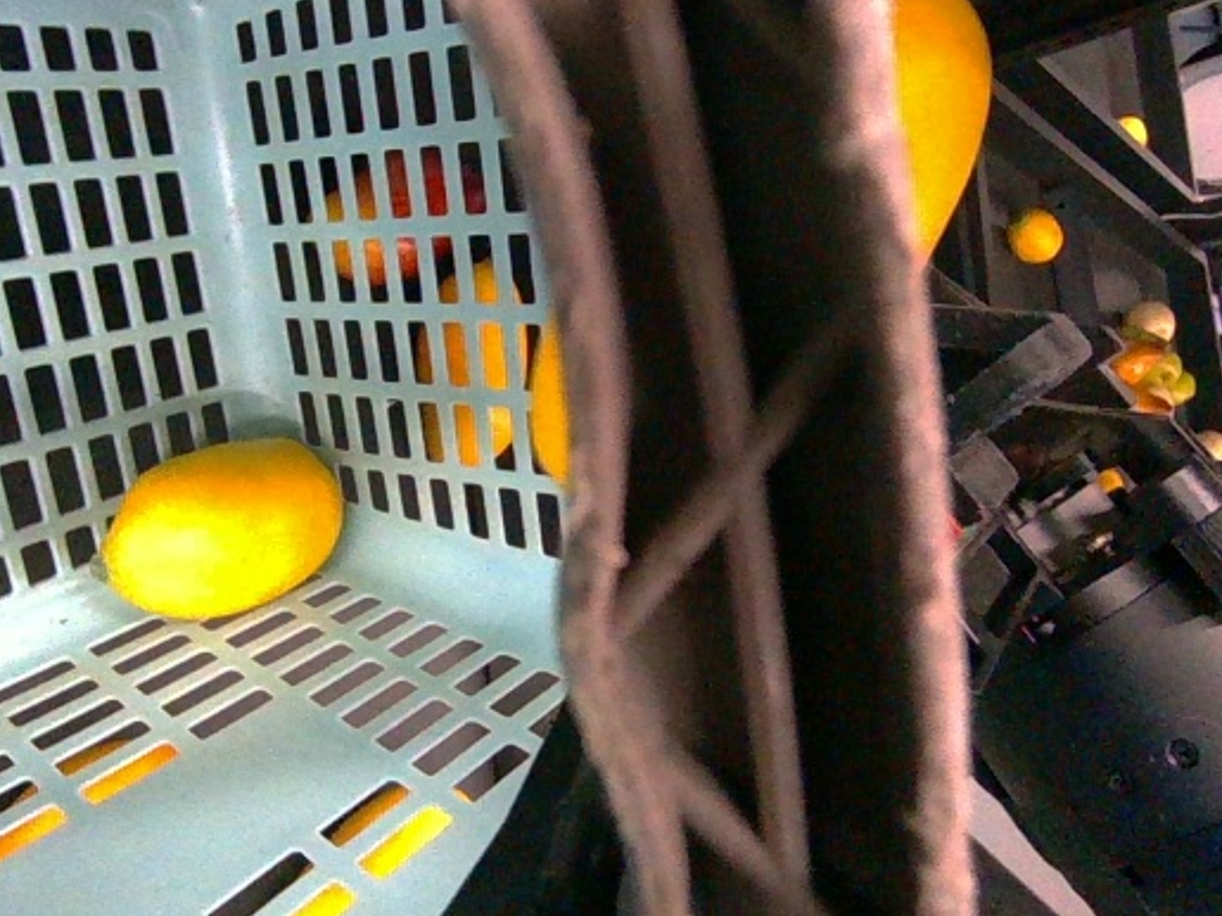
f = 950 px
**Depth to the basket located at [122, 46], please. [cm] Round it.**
Roughly 29 cm.

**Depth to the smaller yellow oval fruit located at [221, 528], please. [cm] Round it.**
Roughly 29 cm.

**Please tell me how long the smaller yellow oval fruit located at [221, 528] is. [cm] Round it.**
Roughly 8 cm.

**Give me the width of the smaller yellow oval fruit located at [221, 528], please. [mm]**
Roughly 53 mm.

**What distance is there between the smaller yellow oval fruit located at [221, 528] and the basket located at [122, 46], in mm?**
Roughly 154 mm.

